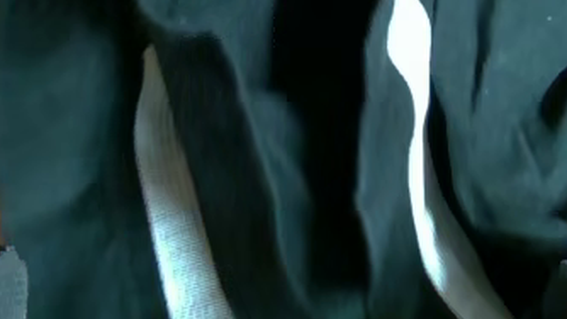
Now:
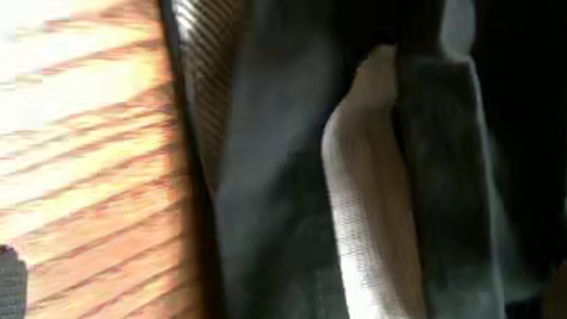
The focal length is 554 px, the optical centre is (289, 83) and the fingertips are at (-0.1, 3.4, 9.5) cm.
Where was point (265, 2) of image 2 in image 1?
out of view
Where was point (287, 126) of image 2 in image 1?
[70, 132]
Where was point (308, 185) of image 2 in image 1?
[118, 198]
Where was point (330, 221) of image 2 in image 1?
[149, 239]
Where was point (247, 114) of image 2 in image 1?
[6, 127]
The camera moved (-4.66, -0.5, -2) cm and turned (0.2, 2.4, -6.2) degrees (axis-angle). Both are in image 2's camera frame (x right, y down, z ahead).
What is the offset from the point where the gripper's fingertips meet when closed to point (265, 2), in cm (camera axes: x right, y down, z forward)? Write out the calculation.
Same point in image 1: out of view, so can't triangulate
Estimated depth ~ 12.0 cm
Right of the camera = (x - centre x) * depth / focal length = (265 - 289) * 12.0 / 554 = -0.5 cm
Down from the camera = (y - centre y) * depth / focal length = (2 - 83) * 12.0 / 554 = -1.8 cm
From the fingertips = (right, down, depth) - fingertips = (-0.5, -1.8, 12.0) - (-0.1, 3.4, 9.5) = (-0.4, -5.2, 2.5) cm
Between the fingers? no
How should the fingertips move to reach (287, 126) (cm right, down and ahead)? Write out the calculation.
Same point in image 1: (70, 132)
Lens distortion: small
With the camera's turn undone = (70, 132) rotated by (-0.2, -2.4, 6.2) degrees = (38, 109)
Parallax in x = 38 - 287 = -249 px
Pixels from centre = 38 - 289 = -251 px
Depth = (focal length * move right - pixels from centre * move ahead) / parallax = (554 * (-4.66) - (-251) * (-2)) / (-249) = (-2581.64 - 502) / (-249) = -3083.64 / (-249) = 12.4 cm
Right of the camera = (x - centre x) * depth / focal length = (287 - 289) * 12.4 / 554 = 0.0 cm
Down from the camera = (y - centre y) * depth / focal length = (126 - 83) * 12.4 / 554 = 1.0 cm
From the fingertips = (right, down, depth) - fingertips = (0.0, 1.0, 12.4) - (-0.1, 3.4, 9.5) = (0.1, -2.4, 2.9) cm
Between the fingers? no
